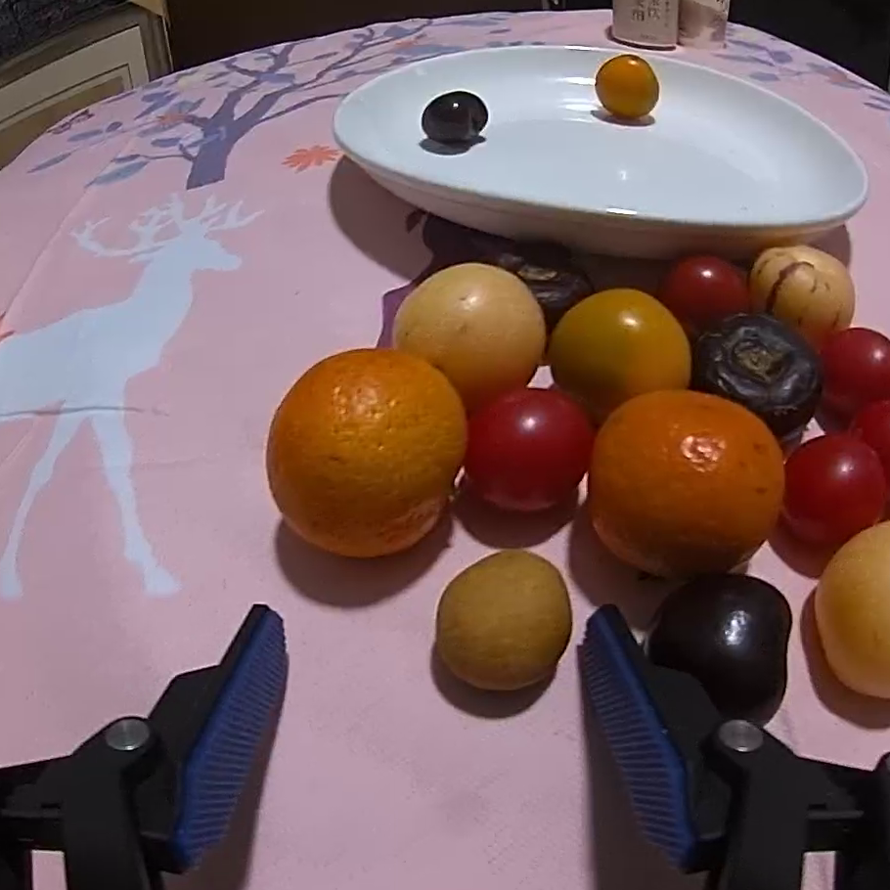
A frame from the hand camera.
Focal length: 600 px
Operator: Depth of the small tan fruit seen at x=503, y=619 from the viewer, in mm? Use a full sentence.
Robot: From the viewpoint of this photo, the small tan fruit seen at x=503, y=619 is 108 mm away.
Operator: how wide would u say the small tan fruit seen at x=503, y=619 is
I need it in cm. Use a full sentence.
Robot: The physical width of the small tan fruit seen at x=503, y=619 comes out to 2.6 cm.
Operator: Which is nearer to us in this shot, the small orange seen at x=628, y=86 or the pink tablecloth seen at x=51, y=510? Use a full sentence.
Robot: Looking at the small orange seen at x=628, y=86 and the pink tablecloth seen at x=51, y=510, the camera sits closer to the pink tablecloth.
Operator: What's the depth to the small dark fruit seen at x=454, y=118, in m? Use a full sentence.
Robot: The distance between the lens and the small dark fruit seen at x=454, y=118 is 0.252 m.
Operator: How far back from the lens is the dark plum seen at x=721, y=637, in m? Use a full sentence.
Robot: The dark plum seen at x=721, y=637 lies at roughly 0.099 m from the camera.
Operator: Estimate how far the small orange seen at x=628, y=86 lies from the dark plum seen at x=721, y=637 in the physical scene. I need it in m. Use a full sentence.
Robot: The distance from the dark plum seen at x=721, y=637 to the small orange seen at x=628, y=86 is 0.301 m.
